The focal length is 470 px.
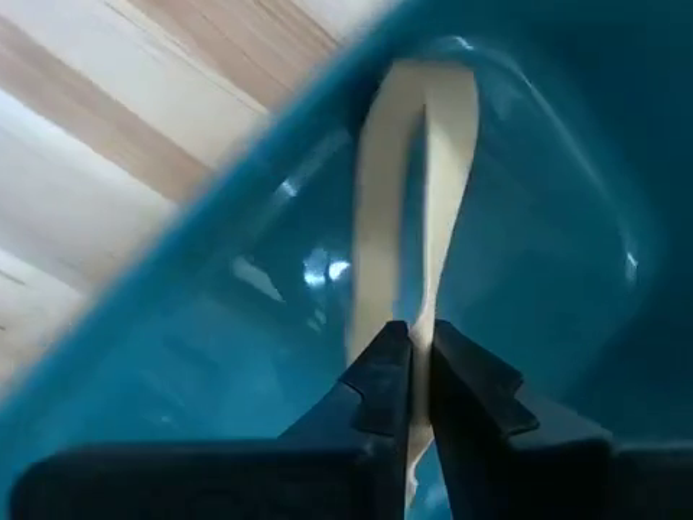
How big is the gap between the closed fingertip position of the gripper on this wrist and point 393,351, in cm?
2.5

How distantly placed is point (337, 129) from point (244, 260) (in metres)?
0.06

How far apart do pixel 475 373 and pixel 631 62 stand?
13.7 centimetres

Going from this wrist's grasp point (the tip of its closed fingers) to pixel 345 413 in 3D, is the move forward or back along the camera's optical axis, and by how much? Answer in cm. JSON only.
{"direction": "back", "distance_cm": 4.5}

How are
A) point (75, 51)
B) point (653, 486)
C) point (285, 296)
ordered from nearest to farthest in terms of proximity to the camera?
point (653, 486)
point (75, 51)
point (285, 296)

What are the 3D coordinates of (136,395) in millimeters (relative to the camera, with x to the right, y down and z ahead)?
(-78, 50, 179)

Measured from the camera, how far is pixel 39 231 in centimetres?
15.8

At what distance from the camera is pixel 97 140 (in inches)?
6.04

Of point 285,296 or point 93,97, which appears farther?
point 285,296

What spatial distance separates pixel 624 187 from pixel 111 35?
7.50 inches

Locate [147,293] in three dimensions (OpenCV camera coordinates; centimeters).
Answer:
(-7.0, 1.2, 17.0)

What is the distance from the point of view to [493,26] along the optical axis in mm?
160

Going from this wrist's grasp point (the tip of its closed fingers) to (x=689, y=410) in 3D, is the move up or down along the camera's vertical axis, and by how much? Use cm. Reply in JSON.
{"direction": "down", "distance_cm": 3.8}

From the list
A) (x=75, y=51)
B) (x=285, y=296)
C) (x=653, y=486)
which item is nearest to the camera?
(x=653, y=486)

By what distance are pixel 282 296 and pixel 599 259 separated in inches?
5.24

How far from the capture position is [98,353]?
6.79 inches

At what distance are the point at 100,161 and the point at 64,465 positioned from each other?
5.55 inches

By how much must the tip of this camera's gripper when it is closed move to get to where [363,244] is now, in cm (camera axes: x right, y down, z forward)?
(-1.1, -2.4, 6.5)

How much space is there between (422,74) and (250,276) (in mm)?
92

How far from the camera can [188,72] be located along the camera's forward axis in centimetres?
15.2

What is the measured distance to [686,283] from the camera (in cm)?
18.2

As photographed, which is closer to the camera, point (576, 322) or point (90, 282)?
point (90, 282)

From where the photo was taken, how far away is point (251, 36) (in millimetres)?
152

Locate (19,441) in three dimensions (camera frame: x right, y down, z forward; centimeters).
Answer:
(-11.8, 6.6, 17.6)

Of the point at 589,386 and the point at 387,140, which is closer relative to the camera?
the point at 387,140

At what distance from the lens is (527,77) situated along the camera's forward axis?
0.550 feet

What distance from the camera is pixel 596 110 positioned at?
16.9 centimetres
